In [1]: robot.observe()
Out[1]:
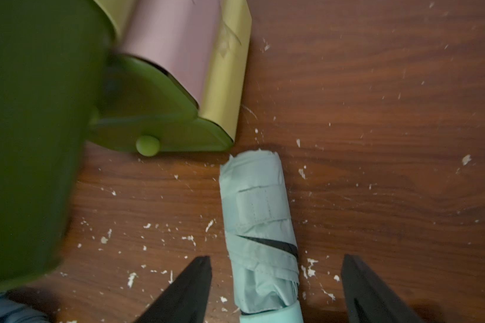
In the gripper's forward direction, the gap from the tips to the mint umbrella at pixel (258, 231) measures 6.7 centimeters.
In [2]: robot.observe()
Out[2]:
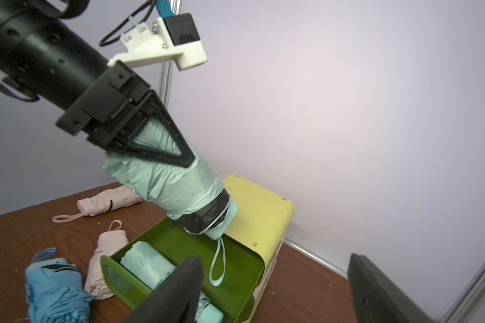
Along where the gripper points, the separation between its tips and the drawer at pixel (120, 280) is 10.3 centimeters.
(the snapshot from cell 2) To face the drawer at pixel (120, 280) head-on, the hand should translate 19.7 centimeters left and 17.2 centimeters down.
